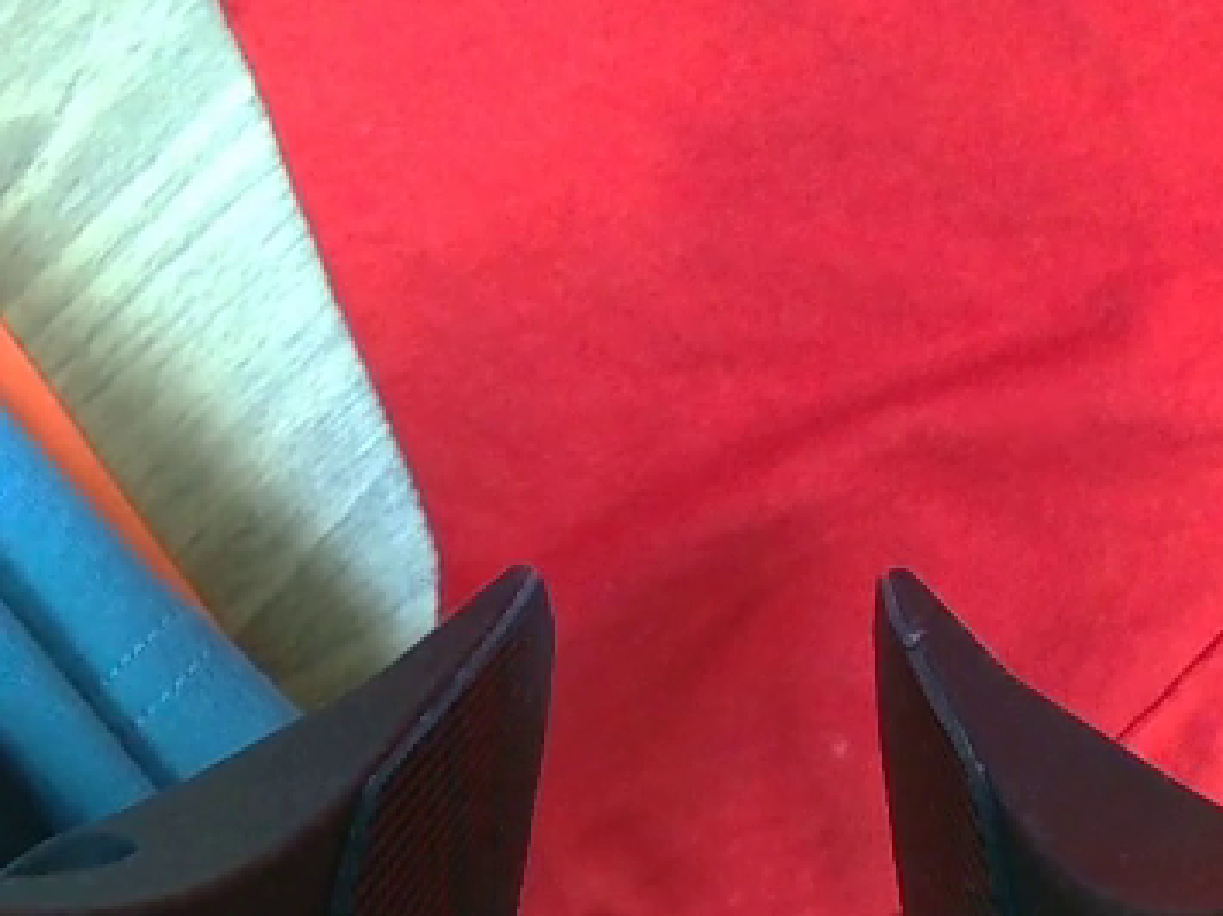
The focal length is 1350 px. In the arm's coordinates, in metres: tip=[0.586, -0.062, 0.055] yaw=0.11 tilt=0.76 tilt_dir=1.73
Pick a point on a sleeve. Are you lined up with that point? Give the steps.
Sleeve: pixel (1028, 105)
Spot straight below the gripper: (729, 523)
Gap right in the picture ≈ 0.038 m
Gap up in the picture ≈ 0.053 m
Picture right, in the arm's axes = (cos(yaw), sin(yaw)) = (cos(0.11), sin(0.11)) = (0.994, 0.110)
Picture up, in the arm's axes = (-sin(yaw), cos(yaw)) = (-0.110, 0.994)
Move = gap right × picture right + gap up × picture up = 0.038 × (0.994, 0.110) + 0.053 × (-0.110, 0.994) = (0.032, 0.057) m
New position = tip + move = (0.586, -0.062) + (0.032, 0.057) = (0.618, -0.005) m
Length of the move = √(0.032² + 0.057²) = 0.065 m
Lined up (within 0.02 m)? 0.065 ≥ 0.02, so no
